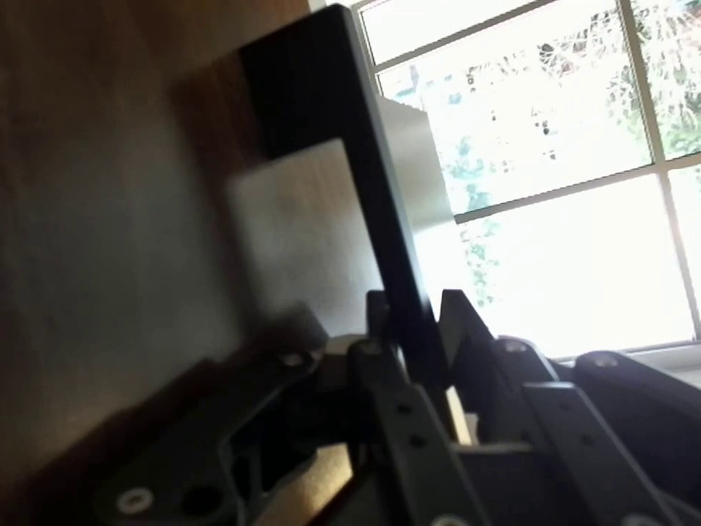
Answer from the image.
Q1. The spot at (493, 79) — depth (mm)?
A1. 2741 millimeters

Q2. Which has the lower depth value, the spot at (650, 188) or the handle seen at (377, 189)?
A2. The handle seen at (377, 189)

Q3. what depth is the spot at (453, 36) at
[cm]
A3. 274.4 centimeters

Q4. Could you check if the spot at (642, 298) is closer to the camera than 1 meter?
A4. Nope

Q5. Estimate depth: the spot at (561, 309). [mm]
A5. 2842 millimeters

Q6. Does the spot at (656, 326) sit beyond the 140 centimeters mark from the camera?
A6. Yep

